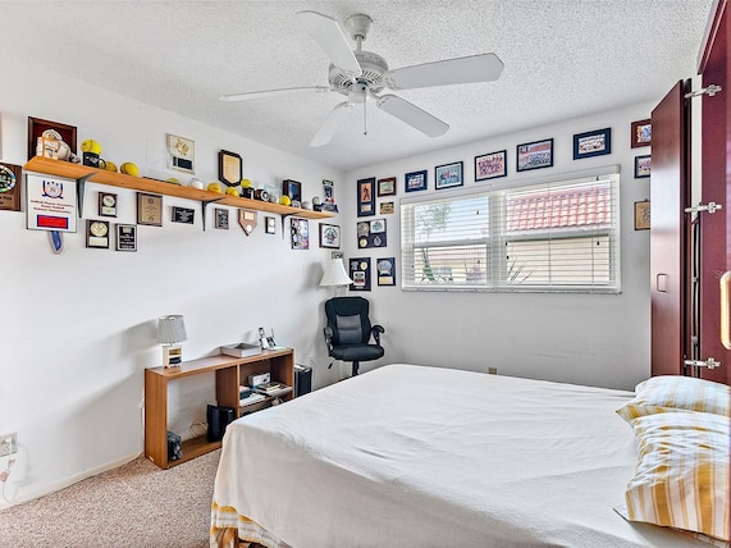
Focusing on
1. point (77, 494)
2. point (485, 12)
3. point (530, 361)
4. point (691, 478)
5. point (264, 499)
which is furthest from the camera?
point (530, 361)

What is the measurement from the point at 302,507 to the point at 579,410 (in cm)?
138

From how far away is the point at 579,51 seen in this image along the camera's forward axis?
2.22m

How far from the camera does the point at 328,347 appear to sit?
13.2 feet

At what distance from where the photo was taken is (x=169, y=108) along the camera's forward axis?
283 cm

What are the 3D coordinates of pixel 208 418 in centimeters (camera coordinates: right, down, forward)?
(-124, 113, 300)

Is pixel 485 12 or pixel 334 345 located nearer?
pixel 485 12

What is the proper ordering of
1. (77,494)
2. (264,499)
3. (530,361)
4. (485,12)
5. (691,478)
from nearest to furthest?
1. (691,478)
2. (264,499)
3. (485,12)
4. (77,494)
5. (530,361)

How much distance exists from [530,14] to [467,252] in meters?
2.24

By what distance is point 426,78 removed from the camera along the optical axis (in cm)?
179

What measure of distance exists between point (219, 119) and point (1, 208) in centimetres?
156

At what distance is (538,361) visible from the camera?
345cm

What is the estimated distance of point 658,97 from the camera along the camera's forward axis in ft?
9.45

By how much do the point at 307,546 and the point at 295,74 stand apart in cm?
241

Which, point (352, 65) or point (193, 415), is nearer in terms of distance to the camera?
point (352, 65)

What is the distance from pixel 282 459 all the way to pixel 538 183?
10.1 feet

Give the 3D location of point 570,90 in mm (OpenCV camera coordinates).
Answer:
(1390, -1251, 2704)

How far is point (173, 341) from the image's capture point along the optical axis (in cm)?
266

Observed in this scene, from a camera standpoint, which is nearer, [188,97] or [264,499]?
[264,499]

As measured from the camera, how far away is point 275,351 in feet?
10.8

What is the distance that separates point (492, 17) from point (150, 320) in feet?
9.26

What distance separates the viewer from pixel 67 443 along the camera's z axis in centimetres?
233

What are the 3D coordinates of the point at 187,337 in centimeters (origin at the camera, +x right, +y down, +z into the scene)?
(-139, 49, 298)
